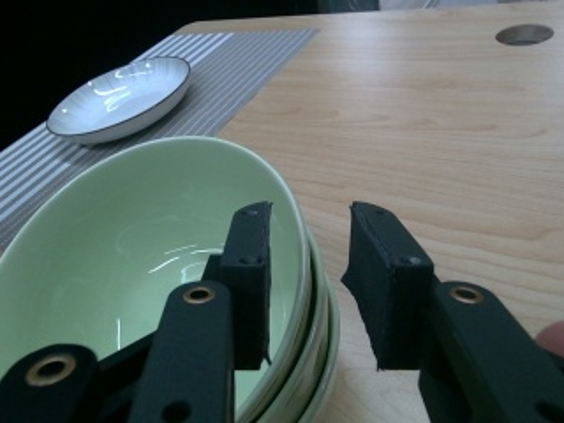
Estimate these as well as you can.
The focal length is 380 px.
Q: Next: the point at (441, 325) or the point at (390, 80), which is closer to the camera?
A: The point at (441, 325)
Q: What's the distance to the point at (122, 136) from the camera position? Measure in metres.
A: About 0.412 m
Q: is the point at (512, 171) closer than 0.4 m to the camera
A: Yes
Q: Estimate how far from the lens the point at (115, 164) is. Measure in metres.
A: About 0.161 m
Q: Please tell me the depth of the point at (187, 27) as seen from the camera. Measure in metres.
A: About 0.687 m
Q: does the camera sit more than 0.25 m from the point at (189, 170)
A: No
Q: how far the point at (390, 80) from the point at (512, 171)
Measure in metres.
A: About 0.169 m
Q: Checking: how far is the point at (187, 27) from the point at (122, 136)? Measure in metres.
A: About 0.373 m
